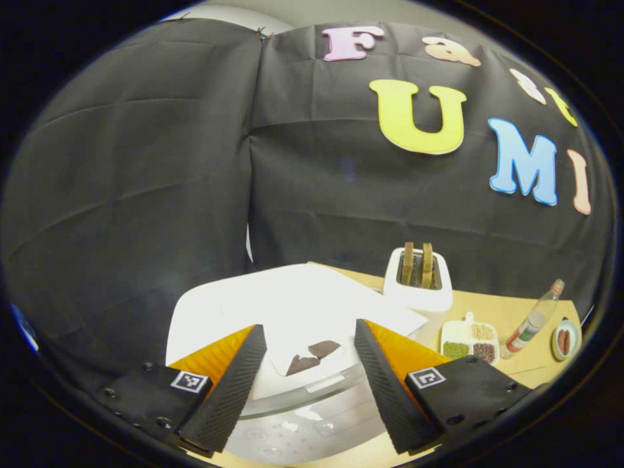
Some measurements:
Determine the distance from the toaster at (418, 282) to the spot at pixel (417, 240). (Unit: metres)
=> 0.365
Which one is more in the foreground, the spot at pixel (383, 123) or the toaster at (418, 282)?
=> toaster at (418, 282)
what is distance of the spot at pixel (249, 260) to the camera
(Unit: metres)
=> 1.012
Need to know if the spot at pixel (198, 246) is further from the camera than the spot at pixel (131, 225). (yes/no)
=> Yes.
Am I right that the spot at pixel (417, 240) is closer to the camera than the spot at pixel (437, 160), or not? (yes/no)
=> No.
